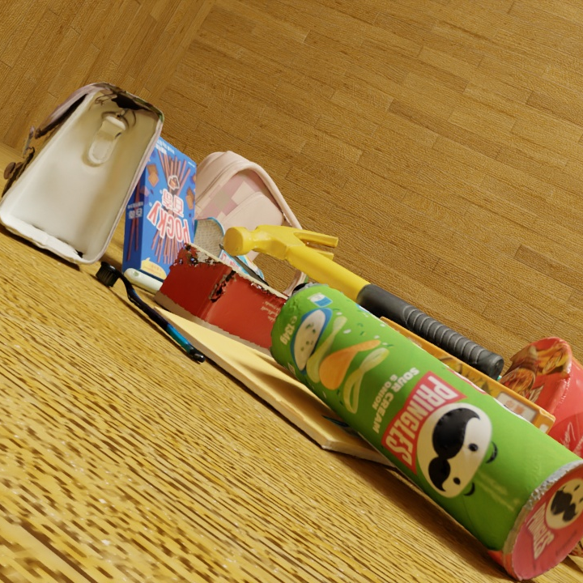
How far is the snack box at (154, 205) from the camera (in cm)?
77.5
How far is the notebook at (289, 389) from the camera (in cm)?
54.9
